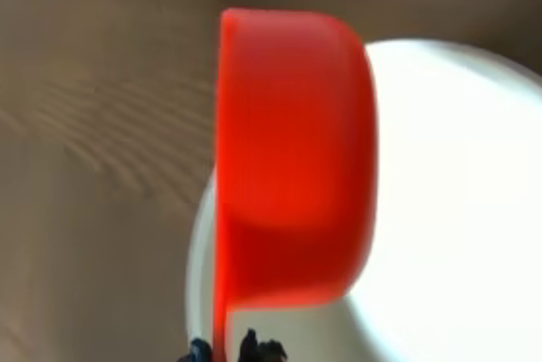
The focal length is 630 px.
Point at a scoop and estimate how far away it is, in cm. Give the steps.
Pixel: (293, 109)
Opposite edges: (217, 202), (373, 204)
Size in the image = √((373 - 217)² + (204 - 202)²) = 156 px
Physical size ≈ 2.4 cm
Depth = focal length · physical size / size in the image = 630 · 2.4 / 156 = 9.7 cm
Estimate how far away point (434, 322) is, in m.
0.251
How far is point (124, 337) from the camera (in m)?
0.471
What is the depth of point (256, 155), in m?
0.091
